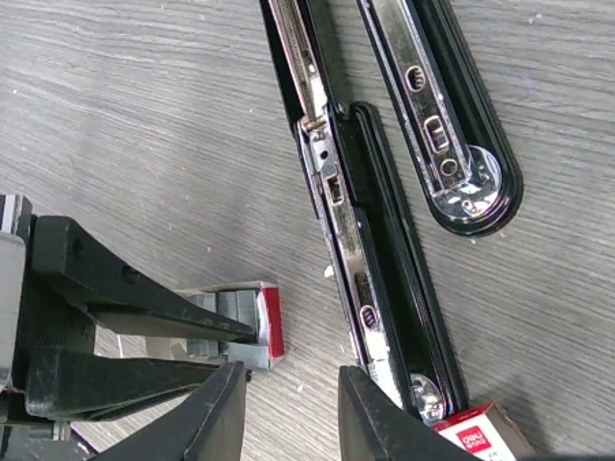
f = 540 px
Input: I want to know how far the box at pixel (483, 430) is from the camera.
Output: 7.7 in
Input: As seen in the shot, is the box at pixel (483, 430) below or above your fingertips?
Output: below
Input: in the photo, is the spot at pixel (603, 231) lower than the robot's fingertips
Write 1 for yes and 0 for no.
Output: 0
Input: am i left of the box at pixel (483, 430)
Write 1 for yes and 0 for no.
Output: 1
